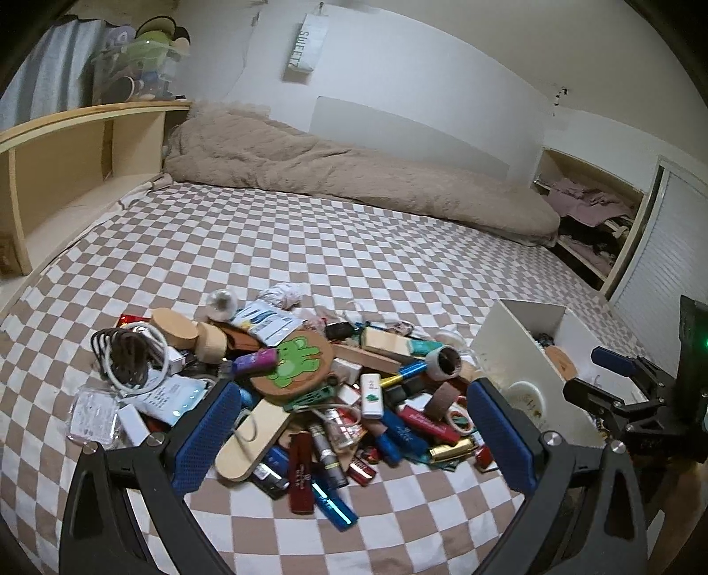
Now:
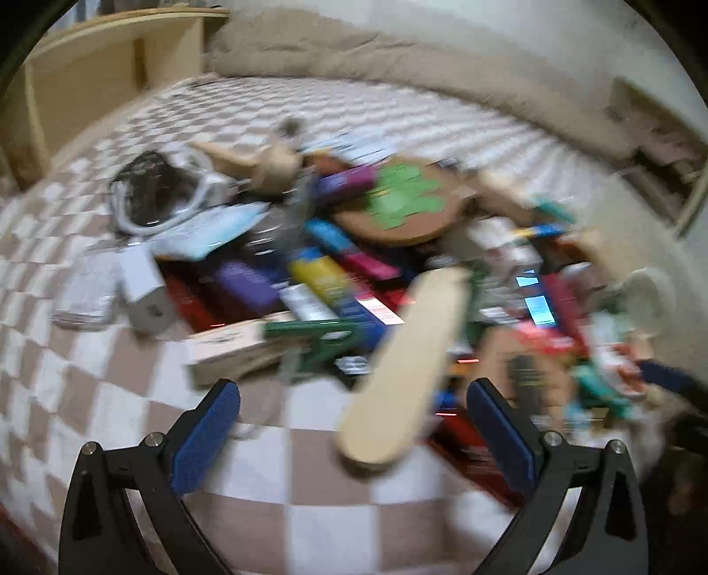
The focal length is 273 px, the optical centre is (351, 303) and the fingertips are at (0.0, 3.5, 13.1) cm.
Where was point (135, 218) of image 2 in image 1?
[119, 377]
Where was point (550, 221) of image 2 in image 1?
[420, 361]
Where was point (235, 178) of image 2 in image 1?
[184, 351]
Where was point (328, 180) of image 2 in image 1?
[245, 359]
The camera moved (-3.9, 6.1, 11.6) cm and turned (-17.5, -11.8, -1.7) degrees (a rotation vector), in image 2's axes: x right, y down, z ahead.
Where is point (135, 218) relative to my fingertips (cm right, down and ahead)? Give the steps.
Match in image 1: (119, 377)
Lens distortion: too large to triangulate
Estimated depth ≈ 14.5 cm
Right of the camera ≈ -15.7 cm
Down from the camera ≈ -6.2 cm
From the fingertips = (right, down, depth) - fingertips = (-15.7, -6.2, 14.5) - (0.0, 3.5, 13.1) = (-15.7, -9.7, 1.4) cm
If I closed now, would that point be between the fingertips? no
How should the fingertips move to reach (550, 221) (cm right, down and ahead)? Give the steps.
Match in image 1: (420, 361)
Lens distortion: too large to triangulate
Estimated depth ≈ 22.0 cm
Right of the camera ≈ 20.9 cm
Down from the camera ≈ -8.6 cm
From the fingertips = (right, down, depth) - fingertips = (20.9, -8.6, 22.0) - (0.0, 3.5, 13.1) = (20.9, -12.1, 8.9) cm
If I closed now, would that point be between the fingertips? no
